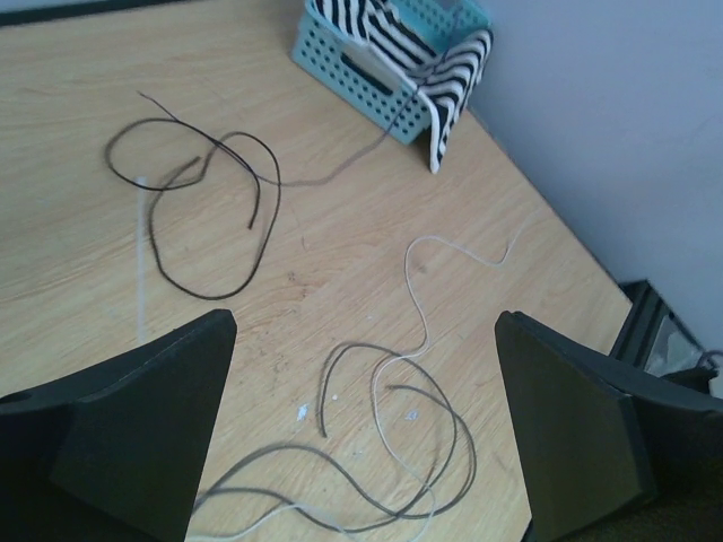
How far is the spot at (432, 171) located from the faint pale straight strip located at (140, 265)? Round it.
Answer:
38 centimeters
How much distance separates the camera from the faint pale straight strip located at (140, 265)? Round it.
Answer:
38 centimeters
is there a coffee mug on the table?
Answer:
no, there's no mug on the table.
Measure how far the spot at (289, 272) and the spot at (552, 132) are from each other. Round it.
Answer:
53 centimeters
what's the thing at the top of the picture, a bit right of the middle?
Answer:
a light blue plastic basket
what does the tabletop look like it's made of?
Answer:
it looks like light wood or a wood-look laminate.
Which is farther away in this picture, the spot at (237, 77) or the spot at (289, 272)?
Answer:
the spot at (237, 77)
